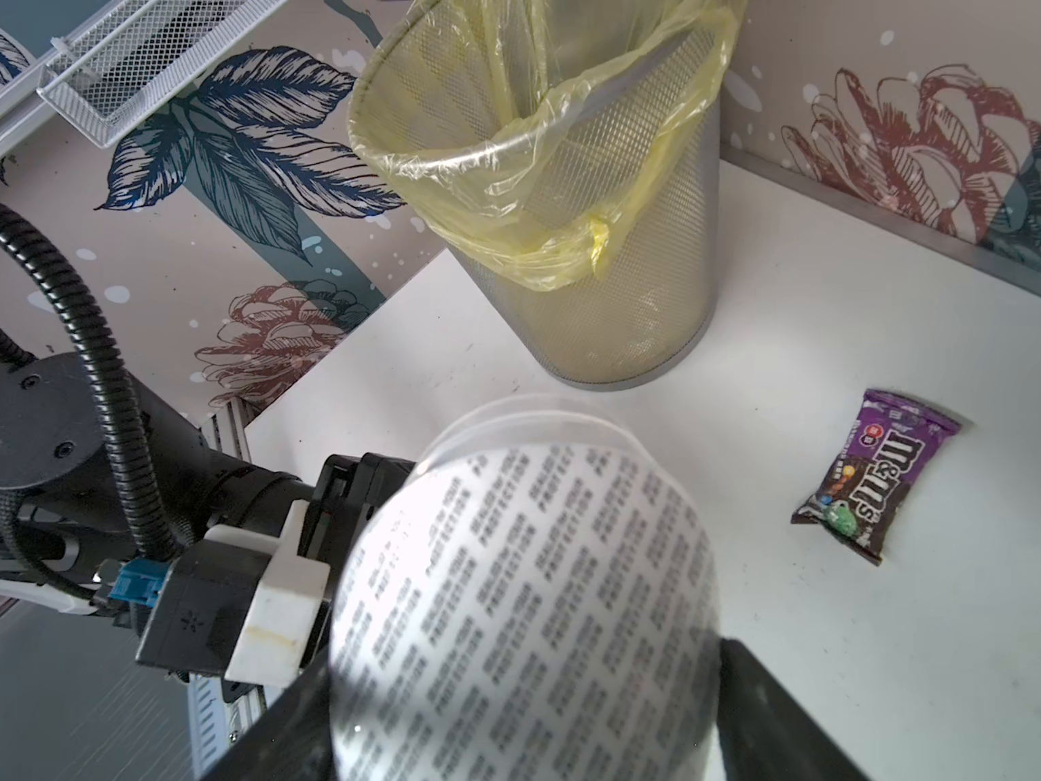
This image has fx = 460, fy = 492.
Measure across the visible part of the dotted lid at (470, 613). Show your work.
Real size ≈ 7.0 cm
Edge pixels: (333, 613), (716, 613)
Size in the image = 716 − 333 = 383 px
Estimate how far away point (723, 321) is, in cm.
46.1
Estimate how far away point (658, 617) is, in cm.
7.8
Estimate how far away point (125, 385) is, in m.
0.149
